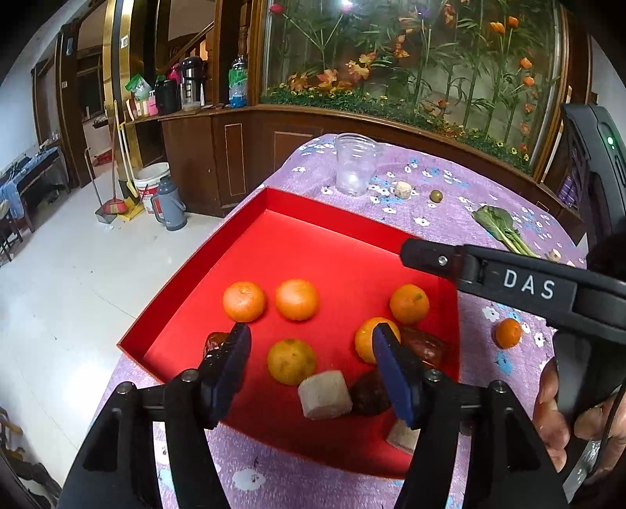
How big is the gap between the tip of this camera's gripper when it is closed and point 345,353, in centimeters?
6.7

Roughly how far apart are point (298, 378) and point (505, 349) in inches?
8.91

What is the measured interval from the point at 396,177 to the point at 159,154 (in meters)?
1.961

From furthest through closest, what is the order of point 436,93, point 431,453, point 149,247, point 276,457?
point 149,247 → point 436,93 → point 276,457 → point 431,453

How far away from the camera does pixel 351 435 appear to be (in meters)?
0.133

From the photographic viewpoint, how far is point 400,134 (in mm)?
1074

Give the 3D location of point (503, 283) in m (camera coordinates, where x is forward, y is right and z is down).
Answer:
(0.063, 0.065, 0.007)

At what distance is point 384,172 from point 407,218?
0.559 feet

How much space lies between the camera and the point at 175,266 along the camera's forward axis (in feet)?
4.042

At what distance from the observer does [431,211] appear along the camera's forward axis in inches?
14.49

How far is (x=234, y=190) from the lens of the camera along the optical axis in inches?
57.48

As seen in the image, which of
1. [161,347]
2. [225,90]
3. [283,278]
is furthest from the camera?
[225,90]

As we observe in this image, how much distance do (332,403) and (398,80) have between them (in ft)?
4.573

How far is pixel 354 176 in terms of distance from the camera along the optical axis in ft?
1.156

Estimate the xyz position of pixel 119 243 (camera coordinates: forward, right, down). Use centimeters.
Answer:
(130.7, -137.6, -14.4)

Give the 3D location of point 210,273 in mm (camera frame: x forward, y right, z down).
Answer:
(214, -96, 9)

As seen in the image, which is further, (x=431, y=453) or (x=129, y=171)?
(x=129, y=171)

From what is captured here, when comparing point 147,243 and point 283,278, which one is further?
point 147,243

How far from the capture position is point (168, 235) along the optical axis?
1.395 m

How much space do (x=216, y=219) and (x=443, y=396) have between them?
5.483ft

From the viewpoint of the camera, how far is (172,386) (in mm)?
65

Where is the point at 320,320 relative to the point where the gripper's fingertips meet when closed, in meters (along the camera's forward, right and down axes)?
(0.068, 0.007, 0.013)

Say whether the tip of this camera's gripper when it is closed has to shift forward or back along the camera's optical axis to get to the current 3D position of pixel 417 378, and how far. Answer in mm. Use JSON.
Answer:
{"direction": "back", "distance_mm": 57}

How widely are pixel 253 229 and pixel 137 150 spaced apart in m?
1.877

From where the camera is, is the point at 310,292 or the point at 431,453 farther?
the point at 310,292

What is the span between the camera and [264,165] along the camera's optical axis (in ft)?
4.549

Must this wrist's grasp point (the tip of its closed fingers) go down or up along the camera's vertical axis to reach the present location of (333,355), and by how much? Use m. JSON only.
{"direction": "down", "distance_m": 0.037}
